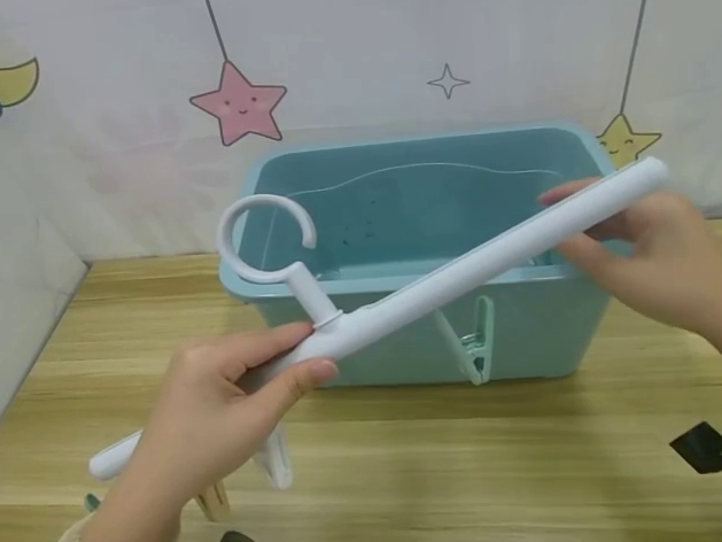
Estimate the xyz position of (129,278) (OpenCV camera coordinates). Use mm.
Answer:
(-292, 11, 696)

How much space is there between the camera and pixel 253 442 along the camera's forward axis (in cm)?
28.0

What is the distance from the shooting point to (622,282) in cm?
31.9

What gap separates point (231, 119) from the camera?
0.609m

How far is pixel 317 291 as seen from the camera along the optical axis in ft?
1.022

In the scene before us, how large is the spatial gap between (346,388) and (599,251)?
0.963 ft

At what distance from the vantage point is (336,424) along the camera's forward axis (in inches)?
20.04

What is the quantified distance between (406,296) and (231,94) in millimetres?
398

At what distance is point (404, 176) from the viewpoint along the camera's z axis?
0.580 meters

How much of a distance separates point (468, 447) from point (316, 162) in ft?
1.056

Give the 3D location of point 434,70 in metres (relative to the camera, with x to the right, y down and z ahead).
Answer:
(0.072, -0.218, 0.555)

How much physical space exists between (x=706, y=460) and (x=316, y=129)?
468mm

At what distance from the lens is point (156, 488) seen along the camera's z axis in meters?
0.267

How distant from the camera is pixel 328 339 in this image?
30.9cm

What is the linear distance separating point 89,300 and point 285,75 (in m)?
0.380

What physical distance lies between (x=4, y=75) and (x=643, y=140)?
67.0cm

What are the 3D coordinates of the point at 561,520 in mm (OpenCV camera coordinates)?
(149, 206, 427)

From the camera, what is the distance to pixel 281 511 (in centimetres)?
44.9
